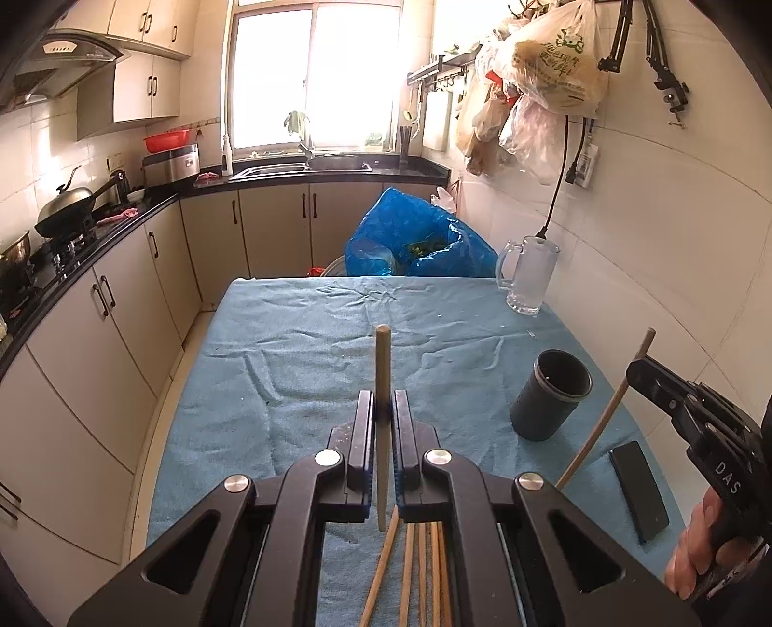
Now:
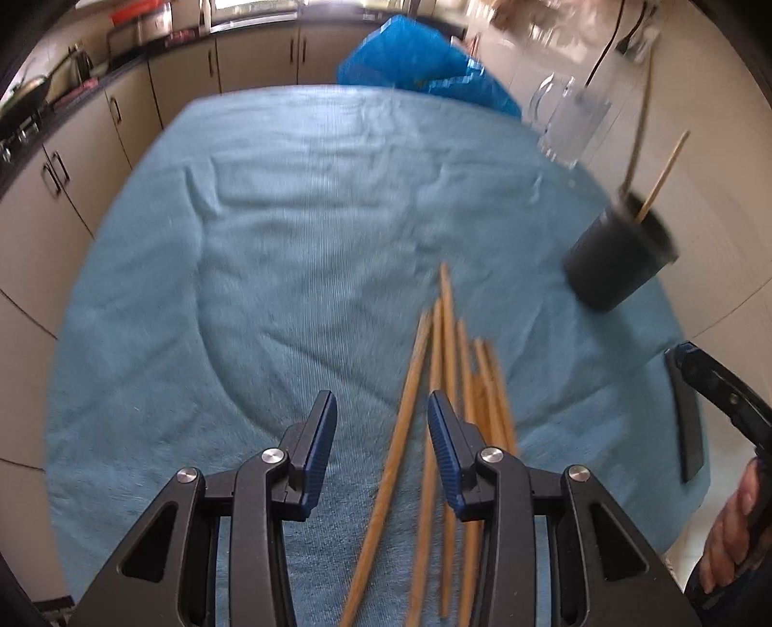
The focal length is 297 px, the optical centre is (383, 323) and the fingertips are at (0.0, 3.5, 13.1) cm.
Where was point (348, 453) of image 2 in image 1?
[365, 537]
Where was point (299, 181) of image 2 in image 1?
[327, 378]
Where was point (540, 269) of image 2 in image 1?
[493, 421]
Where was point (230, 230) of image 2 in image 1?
[287, 414]
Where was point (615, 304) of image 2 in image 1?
[551, 433]
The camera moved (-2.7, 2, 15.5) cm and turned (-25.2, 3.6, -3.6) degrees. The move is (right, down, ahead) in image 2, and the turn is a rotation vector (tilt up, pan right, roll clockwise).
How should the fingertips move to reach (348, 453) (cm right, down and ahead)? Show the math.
Same point in image 1: (365, 537)
Lens distortion: too large to triangulate
Depth ~ 14.9 cm
Right of the camera ~ -1.9 cm
Down from the camera ~ 7.1 cm
From the fingertips = (right, down, depth) - fingertips = (-1.9, 7.1, 14.9) - (0.0, 3.5, 13.1) = (-1.9, 3.6, 1.8) cm
Between the fingers? no
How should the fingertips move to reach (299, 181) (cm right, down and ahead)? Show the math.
Same point in image 1: (327, 378)
Lens distortion: too large to triangulate
Depth ~ 24.0 cm
Right of the camera ~ -7.6 cm
Down from the camera ~ -12.9 cm
From the fingertips = (right, down, depth) - fingertips = (-7.6, -12.9, 24.0) - (0.0, 3.5, 13.1) = (-7.6, -16.4, 10.9) cm
Between the fingers? no
